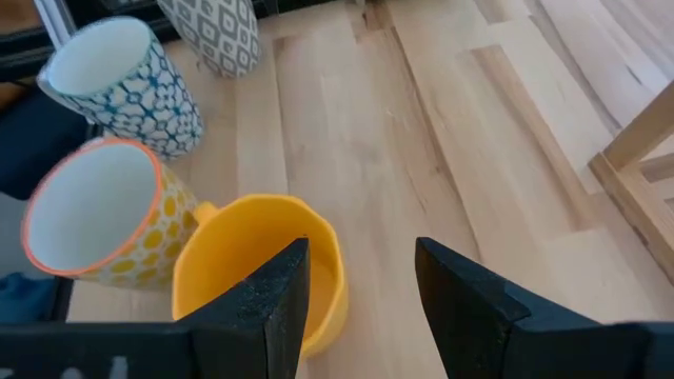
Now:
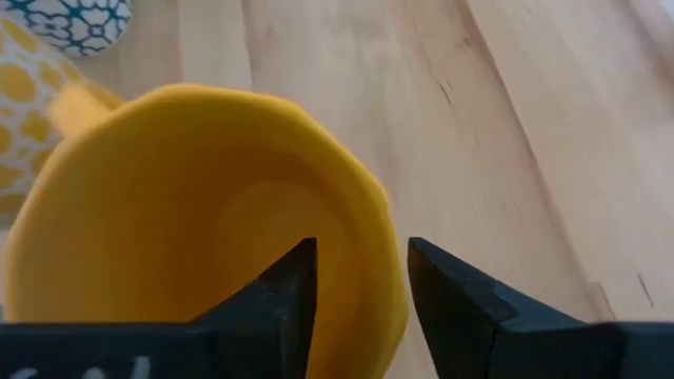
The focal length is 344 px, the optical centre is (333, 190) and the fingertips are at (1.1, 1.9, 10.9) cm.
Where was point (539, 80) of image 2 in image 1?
[486, 202]
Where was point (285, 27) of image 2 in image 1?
[313, 147]
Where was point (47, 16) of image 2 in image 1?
[155, 140]
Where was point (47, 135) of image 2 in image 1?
[177, 233]
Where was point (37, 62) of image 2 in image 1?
[176, 190]
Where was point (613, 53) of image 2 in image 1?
[534, 185]
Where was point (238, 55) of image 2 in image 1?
[279, 166]
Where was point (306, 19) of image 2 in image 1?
[328, 143]
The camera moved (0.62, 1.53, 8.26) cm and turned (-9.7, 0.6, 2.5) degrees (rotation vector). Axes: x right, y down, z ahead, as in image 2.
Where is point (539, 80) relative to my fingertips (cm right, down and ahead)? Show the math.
Same point in image 1: (486, 202)
Lens distortion: small
Corrected for the turn = (486, 202) rotated by (9.7, -0.6, -2.5) degrees = (482, 137)
Disparity in x = 482 − 539 = -57 px
Pixels from centre = 482 − 333 = 149 px
Depth = (focal length × move right − pixels from centre × move ahead) ÷ disparity = (344 × 0.62 − 149 × 8.26) ÷ (-57) = (213.28 − 1230.74) ÷ (-57) = -1017.46 ÷ (-57) = 17.9 cm
Right of the camera ≈ 10.9 cm
Down from the camera ≈ -5.8 cm
From the fingertips = (right, down, depth) − fingertips = (10.9, -5.8, 17.9) − (1.1, 1.9, 10.9) = (9.8, -7.7, 7.0) cm
Is that point where the fingertips would close? no
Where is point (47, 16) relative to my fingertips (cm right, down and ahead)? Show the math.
Same point in image 1: (155, 140)
Lens distortion: small
Corrected for the turn = (155, 140) rotated by (9.7, -0.6, -2.5) degrees = (140, 86)
Disparity in x = 140 − 47 = 93 px
Pixels from centre = 140 − 333 = -193 px
Depth = (focal length × move right − pixels from centre × move ahead) ÷ disparity = (344 × 0.62 − (-193) × 8.26) ÷ 93 = (213.28 − (-1594.18)) ÷ 93 = 1807.46 ÷ 93 = 19.4 cm
Right of the camera ≈ -16.3 cm
Down from the camera ≈ -10.0 cm
From the fingertips = (right, down, depth) − fingertips = (-16.3, -10.0, 19.4) − (1.1, 1.9, 10.9) = (-17.4, -11.9, 8.5) cm
Is that point where the fingertips would close? no
